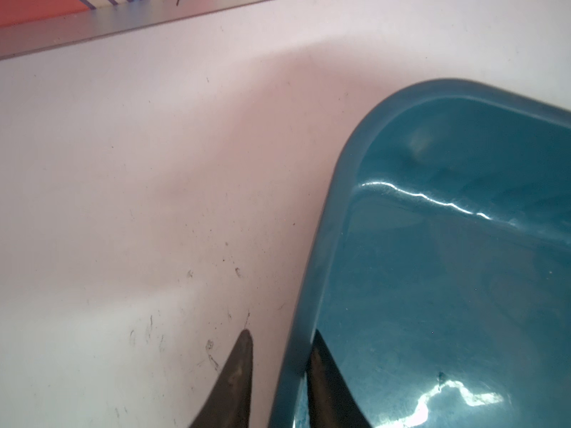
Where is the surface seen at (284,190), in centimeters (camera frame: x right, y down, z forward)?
(-0.1, -1.4, 15.4)

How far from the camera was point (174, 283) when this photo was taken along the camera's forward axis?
0.140m

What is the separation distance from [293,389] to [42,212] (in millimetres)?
166

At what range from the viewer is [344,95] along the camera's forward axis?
0.548ft

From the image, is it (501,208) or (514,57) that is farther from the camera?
(514,57)

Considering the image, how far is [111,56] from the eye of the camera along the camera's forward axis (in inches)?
5.94

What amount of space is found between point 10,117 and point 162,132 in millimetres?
92

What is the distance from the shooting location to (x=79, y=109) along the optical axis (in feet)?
0.473

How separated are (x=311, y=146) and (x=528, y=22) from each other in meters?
0.204

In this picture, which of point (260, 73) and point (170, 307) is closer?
point (170, 307)

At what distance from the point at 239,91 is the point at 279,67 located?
3.2 centimetres

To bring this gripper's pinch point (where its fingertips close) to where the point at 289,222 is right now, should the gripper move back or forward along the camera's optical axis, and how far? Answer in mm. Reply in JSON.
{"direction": "forward", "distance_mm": 57}

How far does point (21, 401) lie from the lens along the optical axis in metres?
0.123

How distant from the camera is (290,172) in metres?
0.156

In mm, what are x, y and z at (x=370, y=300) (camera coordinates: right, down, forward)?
(48, 46, 139)

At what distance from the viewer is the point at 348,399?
6.6cm

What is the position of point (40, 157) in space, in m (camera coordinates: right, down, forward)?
(-0.149, -0.032, 0.138)

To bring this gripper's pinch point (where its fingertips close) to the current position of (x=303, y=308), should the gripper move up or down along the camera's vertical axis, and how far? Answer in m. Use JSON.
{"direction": "up", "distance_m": 0.019}

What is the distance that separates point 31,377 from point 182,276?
0.092 m

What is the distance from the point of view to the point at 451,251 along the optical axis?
0.482ft

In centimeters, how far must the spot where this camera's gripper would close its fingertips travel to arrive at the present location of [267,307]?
5.1

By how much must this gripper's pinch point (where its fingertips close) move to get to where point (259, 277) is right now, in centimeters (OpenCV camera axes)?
(-1.1, -1.3, 5.1)

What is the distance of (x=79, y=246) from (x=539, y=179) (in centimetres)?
25.3

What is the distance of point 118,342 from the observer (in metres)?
0.132
